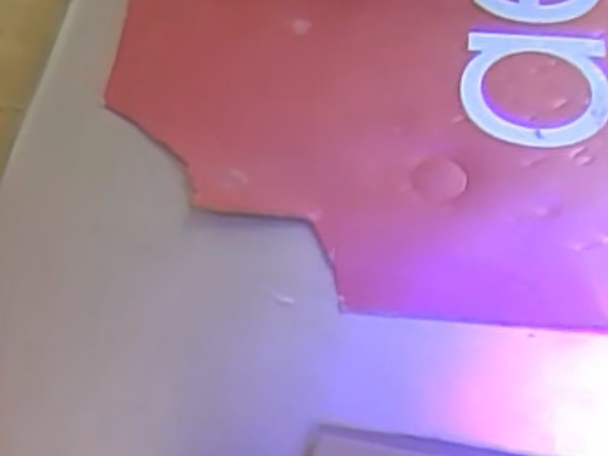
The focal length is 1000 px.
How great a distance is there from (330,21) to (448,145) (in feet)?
0.245

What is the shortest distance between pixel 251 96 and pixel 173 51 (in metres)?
0.040

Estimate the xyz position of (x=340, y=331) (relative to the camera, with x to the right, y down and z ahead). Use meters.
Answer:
(0.012, 0.033, 0.321)

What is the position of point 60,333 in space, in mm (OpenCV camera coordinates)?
(-78, 33, 329)

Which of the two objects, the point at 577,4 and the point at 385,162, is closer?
the point at 385,162

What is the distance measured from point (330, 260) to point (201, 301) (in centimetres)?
4.4

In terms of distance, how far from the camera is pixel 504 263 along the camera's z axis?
32.8cm

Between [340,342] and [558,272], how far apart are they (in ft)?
0.245

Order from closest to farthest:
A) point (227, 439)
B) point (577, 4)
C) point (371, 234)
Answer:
point (227, 439)
point (371, 234)
point (577, 4)

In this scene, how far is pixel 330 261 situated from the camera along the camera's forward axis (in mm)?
331

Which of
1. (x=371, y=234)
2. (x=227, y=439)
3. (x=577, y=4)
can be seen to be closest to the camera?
(x=227, y=439)

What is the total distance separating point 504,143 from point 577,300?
0.214 feet

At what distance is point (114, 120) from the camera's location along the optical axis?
1.212ft

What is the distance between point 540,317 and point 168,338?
0.118 meters

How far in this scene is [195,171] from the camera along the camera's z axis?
1.167ft

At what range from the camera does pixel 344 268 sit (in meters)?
0.331

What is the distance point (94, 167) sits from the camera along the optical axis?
0.363 m

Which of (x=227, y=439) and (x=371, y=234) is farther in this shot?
(x=371, y=234)

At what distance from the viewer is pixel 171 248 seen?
0.338m

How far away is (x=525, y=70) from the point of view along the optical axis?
1.219ft

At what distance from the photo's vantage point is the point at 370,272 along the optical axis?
329 mm

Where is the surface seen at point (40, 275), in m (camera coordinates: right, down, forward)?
(-0.087, 0.016, 0.341)
